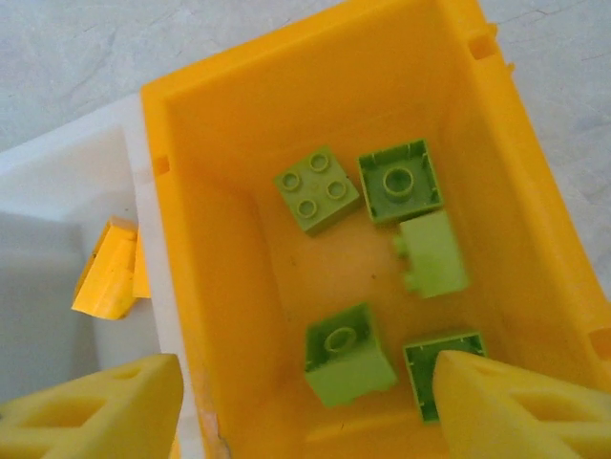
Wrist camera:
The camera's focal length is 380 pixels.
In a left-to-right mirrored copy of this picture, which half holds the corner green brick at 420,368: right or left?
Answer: Left
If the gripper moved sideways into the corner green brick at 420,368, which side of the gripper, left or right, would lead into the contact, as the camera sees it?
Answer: Right
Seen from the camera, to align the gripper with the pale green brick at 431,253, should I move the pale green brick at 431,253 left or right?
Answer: Left
